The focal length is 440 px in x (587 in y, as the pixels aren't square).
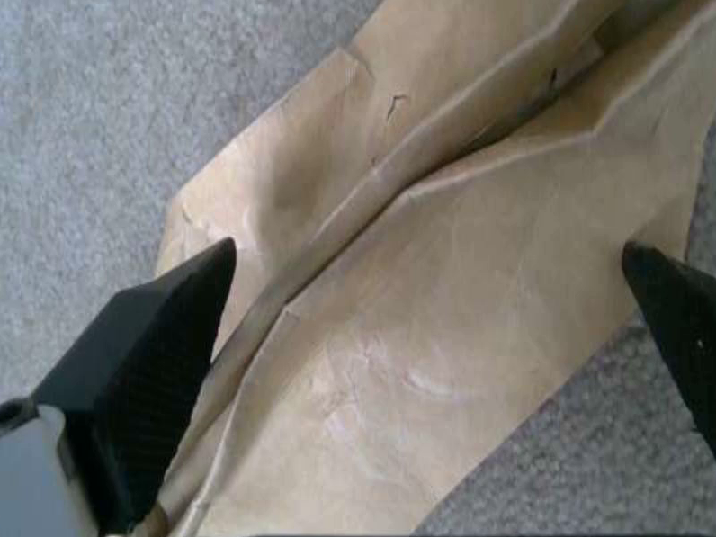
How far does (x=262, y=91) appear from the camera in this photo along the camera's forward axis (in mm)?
146

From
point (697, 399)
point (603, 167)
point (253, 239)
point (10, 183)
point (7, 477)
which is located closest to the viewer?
point (7, 477)

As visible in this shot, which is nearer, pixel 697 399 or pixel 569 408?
pixel 697 399

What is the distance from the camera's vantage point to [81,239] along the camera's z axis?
17.2cm

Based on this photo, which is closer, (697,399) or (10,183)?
(697,399)

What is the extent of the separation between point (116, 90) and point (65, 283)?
0.060 metres

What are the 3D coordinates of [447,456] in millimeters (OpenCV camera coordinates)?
(28, 43, 134)

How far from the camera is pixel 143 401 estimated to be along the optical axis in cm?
8.5

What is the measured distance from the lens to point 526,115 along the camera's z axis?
118mm

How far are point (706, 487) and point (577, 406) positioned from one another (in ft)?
0.117

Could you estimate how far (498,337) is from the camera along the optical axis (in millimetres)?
125

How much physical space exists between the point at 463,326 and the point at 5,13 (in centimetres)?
19.3

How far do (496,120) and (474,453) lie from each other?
74 mm

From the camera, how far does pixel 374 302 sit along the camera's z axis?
0.135 m

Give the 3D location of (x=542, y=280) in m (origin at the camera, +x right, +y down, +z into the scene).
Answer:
(0.052, 0.002, 0.120)

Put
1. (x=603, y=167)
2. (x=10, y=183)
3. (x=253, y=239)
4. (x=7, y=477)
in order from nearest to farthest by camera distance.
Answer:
(x=7, y=477)
(x=603, y=167)
(x=253, y=239)
(x=10, y=183)

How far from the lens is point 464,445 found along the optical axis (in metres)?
0.132

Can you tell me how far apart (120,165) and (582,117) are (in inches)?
6.07

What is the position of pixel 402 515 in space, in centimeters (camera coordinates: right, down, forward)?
(1.5, 5.9, 14.0)

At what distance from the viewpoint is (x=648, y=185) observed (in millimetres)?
109

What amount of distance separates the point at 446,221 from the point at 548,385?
46 mm

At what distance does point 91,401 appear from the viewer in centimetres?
7.3
